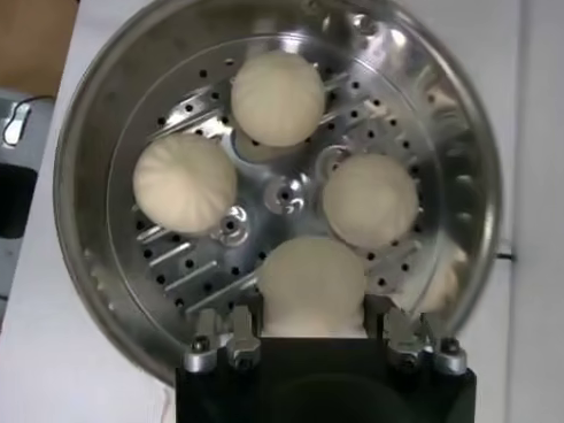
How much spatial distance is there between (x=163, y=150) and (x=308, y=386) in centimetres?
19.7

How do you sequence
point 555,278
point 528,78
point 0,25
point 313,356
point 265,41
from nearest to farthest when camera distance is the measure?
1. point 313,356
2. point 265,41
3. point 555,278
4. point 528,78
5. point 0,25

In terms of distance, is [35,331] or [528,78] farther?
[528,78]

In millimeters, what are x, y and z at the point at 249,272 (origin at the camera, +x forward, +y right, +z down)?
(307, -26, 50)

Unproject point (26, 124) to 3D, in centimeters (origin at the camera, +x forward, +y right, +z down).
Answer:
(94.6, -63.1, -21.5)

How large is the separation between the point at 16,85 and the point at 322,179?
4.117 feet

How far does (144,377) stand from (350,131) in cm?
34.5

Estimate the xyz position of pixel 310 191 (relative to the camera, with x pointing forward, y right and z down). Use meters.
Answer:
(0.320, 0.025, -0.017)

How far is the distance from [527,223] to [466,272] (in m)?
0.29

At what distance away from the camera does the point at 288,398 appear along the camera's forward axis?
12.8 cm

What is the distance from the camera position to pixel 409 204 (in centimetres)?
28.3

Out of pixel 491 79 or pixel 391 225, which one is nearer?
pixel 391 225

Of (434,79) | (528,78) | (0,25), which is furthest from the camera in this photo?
(0,25)

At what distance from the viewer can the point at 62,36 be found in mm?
1209

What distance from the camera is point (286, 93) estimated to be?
290 millimetres

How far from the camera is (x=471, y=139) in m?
0.26

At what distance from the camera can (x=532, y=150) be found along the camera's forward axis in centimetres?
48.3

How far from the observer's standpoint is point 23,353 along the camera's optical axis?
415 mm

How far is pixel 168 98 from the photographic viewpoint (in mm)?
316

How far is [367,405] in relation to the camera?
0.12 m

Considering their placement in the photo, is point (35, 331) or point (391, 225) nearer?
point (391, 225)

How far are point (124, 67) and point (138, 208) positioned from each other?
4.22 inches

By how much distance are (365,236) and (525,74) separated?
41.5cm
